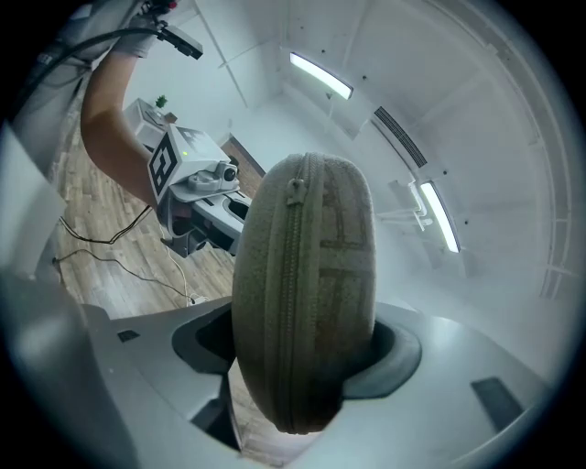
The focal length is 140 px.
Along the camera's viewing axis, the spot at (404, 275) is 2.96 metres out.
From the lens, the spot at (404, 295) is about 2.69 metres away.
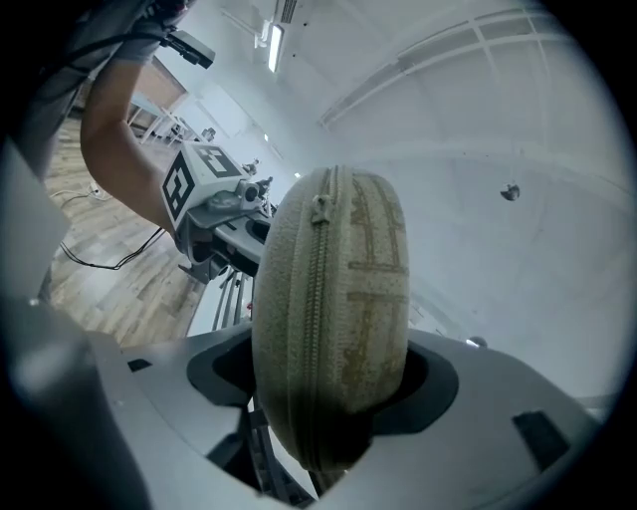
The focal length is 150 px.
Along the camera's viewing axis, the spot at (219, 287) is 1.65 metres out.
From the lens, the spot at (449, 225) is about 2.72 metres away.
